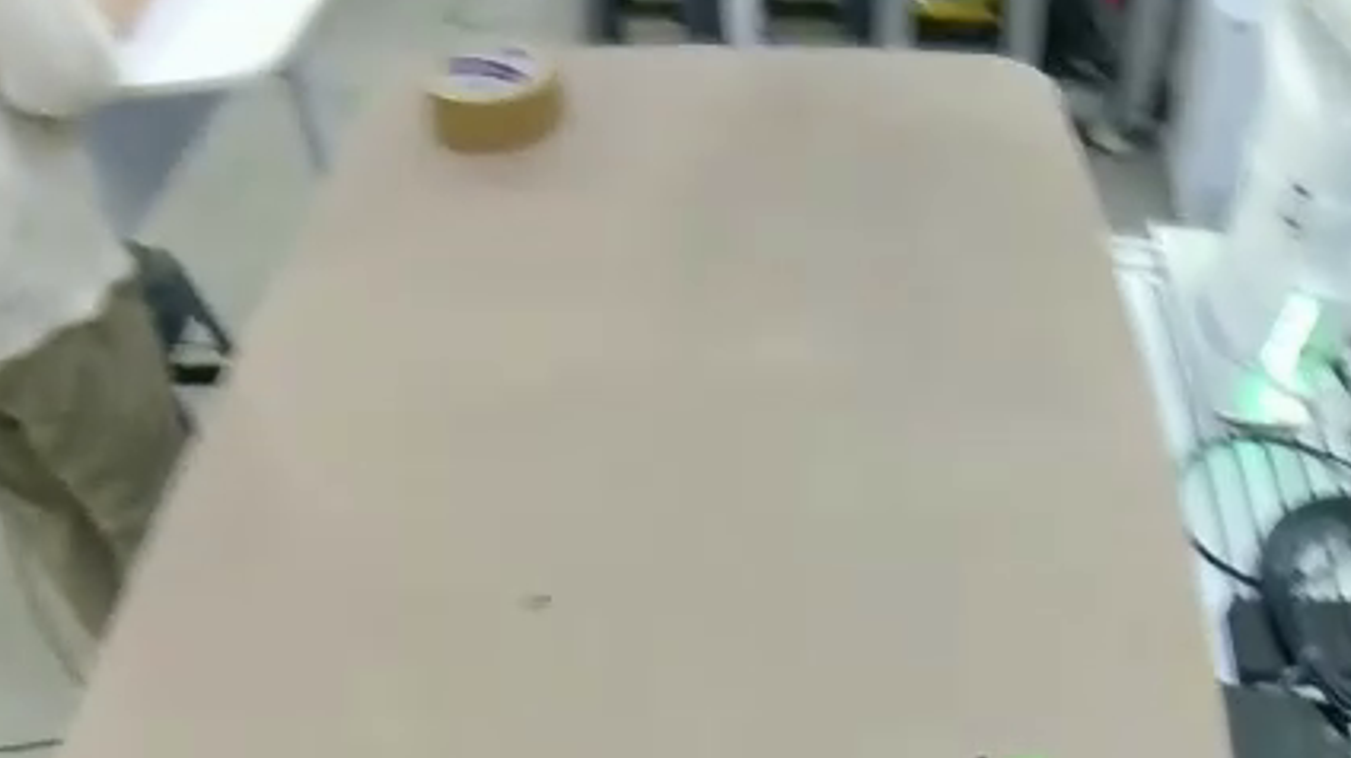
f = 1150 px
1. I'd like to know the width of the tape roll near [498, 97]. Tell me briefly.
I'd estimate 10.2cm.
